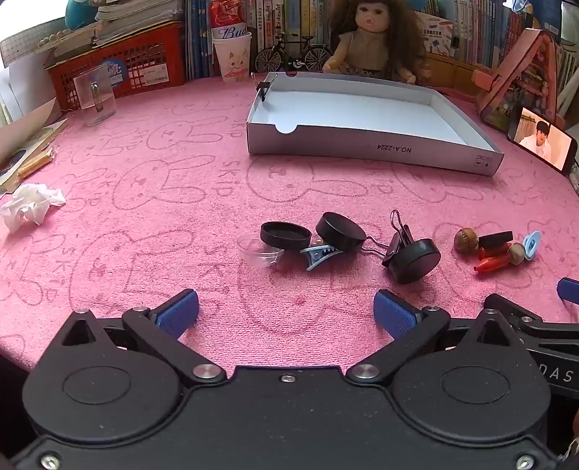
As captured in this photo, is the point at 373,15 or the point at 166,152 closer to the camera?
the point at 166,152

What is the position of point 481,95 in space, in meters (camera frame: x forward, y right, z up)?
(0.414, 0.412, 0.282)

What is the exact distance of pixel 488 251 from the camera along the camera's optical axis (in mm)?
173

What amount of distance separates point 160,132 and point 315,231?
0.869ft

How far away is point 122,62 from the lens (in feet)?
1.45

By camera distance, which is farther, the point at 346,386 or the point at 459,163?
the point at 459,163

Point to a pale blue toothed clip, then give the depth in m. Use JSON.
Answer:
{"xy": [320, 255], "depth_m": 0.171}

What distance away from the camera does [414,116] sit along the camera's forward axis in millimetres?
369

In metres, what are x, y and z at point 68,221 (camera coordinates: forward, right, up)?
(0.204, -0.217, 0.006)

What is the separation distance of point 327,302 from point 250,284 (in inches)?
1.94

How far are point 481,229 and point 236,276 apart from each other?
21.9 centimetres

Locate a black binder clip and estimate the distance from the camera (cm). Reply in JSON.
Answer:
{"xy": [398, 235], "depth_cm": 17.6}

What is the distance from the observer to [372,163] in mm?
264

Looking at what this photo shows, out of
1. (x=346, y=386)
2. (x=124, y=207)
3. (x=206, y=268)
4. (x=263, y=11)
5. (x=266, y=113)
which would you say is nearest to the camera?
(x=346, y=386)

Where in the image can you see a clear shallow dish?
(259, 250)

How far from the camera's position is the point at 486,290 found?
160 millimetres

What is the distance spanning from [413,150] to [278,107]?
202mm

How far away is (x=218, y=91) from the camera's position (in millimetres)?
438

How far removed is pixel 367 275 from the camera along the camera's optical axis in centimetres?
17.2

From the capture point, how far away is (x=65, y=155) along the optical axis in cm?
30.6

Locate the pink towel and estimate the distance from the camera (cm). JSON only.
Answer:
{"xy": [145, 203], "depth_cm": 22.0}
